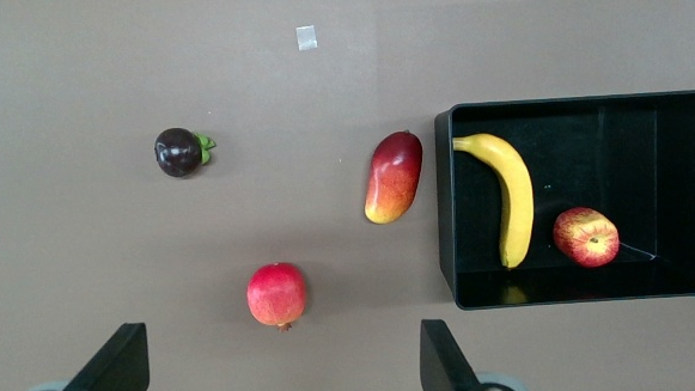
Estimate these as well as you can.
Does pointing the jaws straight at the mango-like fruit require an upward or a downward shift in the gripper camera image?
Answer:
In this camera frame, the fingers aim at the mango-like fruit once they move up.
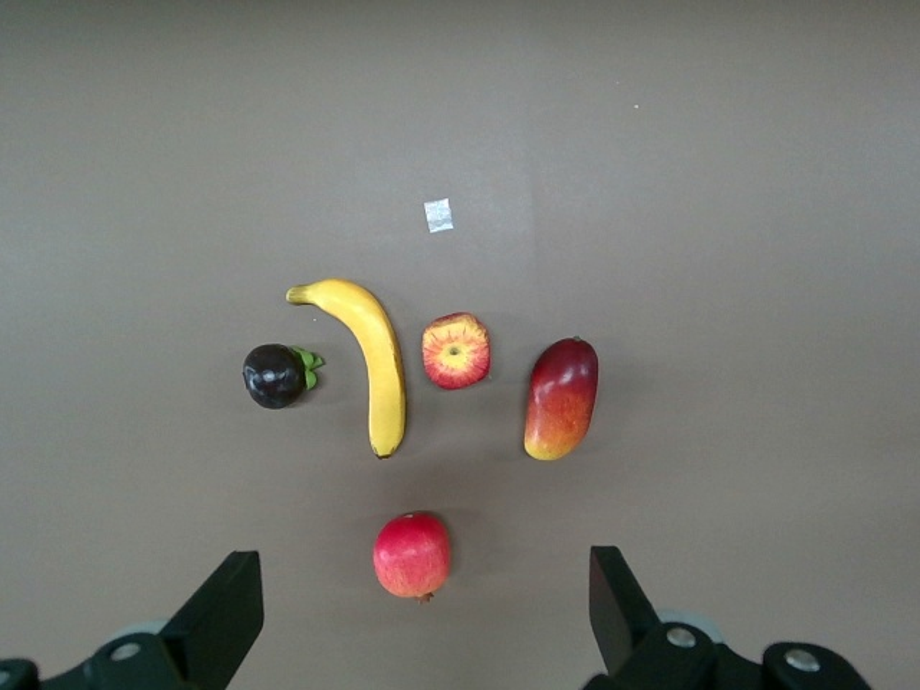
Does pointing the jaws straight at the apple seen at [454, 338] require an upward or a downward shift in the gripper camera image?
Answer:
In this camera frame, the fingers aim at the apple seen at [454, 338] once they move up.
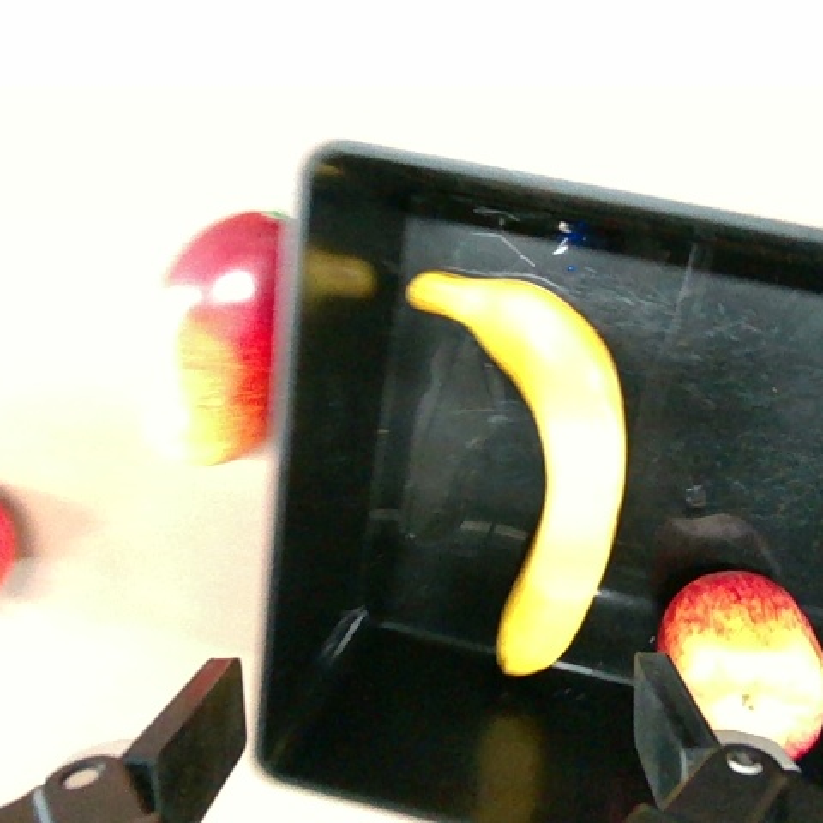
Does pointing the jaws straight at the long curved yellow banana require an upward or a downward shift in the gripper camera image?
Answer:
In this camera frame, the fingers aim at the long curved yellow banana once they move up.
